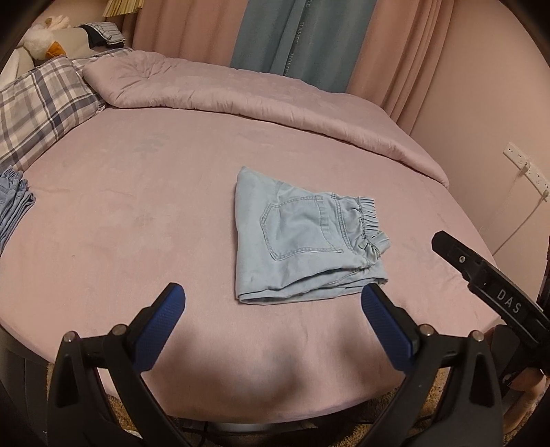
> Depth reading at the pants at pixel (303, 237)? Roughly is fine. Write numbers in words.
Twenty-seven centimetres
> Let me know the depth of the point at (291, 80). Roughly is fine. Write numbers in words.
One hundred centimetres
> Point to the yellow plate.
Not found
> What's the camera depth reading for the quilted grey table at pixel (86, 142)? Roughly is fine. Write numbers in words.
No quilted grey table in view
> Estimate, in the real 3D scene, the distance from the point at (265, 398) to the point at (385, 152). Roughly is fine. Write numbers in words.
Seventy-nine centimetres
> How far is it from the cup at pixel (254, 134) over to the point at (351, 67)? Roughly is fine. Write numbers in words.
Not in the image
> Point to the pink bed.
(138, 206)
